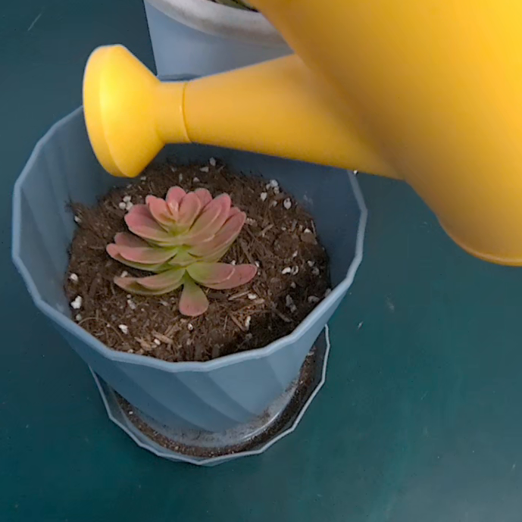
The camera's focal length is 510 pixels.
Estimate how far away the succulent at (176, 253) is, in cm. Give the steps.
Physical size ≈ 6.1 cm
Edges: (123, 289), (240, 210)
Size in pixels = √((240 - 123)² + (289 - 210)²) = 141 px
Depth = focal length · physical size / size in pixels = 510 · 6.1 / 141 = 22.1 cm
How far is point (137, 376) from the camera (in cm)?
18.4
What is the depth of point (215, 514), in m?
0.268
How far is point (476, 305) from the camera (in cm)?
33.6
